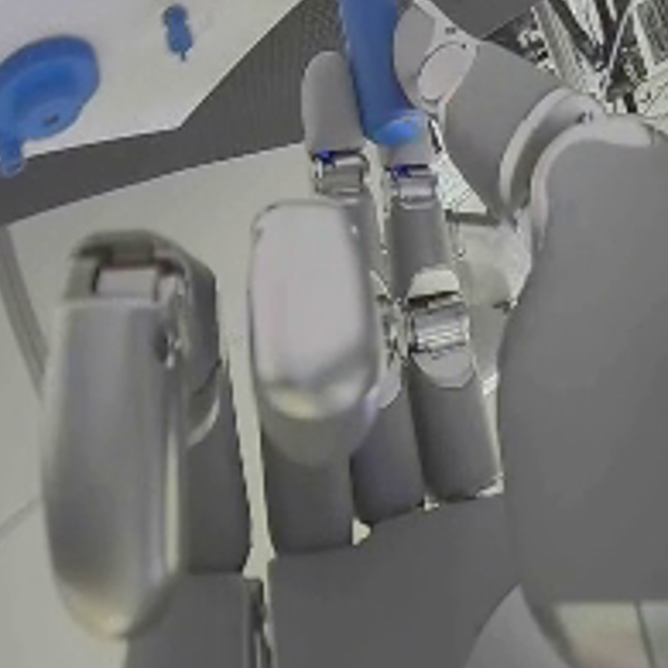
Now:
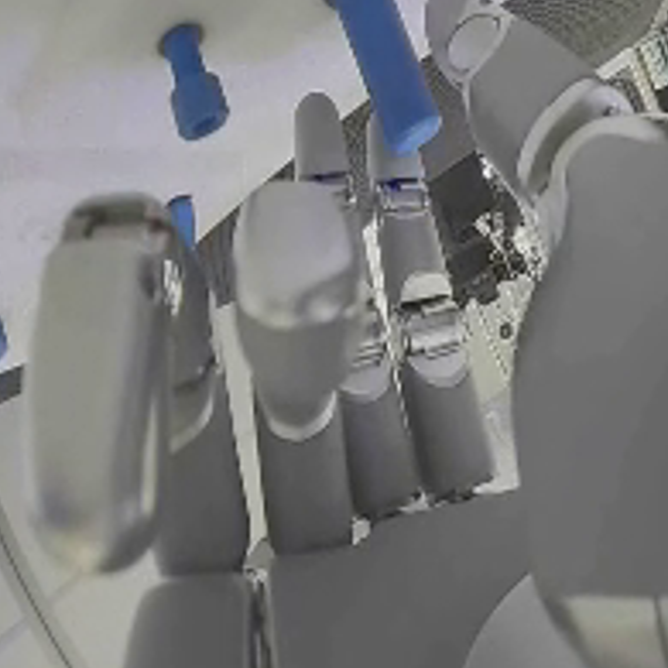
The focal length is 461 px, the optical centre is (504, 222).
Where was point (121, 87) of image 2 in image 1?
out of view
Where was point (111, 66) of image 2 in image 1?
out of view
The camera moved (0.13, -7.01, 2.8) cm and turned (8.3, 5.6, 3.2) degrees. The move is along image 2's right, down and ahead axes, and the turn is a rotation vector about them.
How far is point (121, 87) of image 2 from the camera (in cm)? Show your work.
In image 1: out of view, so can't triangulate
Depth by eye ≈ 9.2 cm
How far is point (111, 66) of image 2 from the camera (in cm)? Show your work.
In image 1: out of view, so can't triangulate
Depth by eye ≈ 8.4 cm
